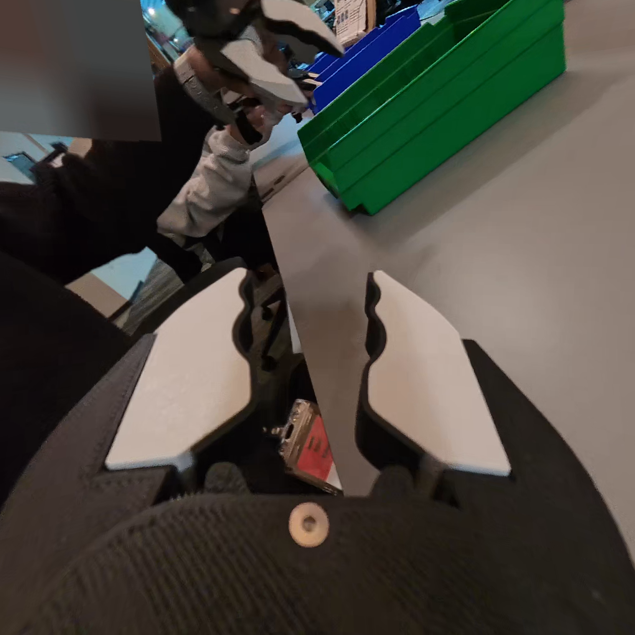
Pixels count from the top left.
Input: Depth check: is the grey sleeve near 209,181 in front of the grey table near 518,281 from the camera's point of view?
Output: No
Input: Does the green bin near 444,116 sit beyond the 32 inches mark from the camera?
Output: No
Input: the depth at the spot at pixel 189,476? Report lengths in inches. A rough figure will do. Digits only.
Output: 3
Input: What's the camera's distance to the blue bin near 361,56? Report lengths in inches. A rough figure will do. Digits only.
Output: 28
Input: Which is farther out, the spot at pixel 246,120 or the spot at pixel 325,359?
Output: spot at pixel 246,120
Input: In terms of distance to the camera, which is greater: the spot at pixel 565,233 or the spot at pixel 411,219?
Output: spot at pixel 411,219
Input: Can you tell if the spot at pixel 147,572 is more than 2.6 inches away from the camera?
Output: No
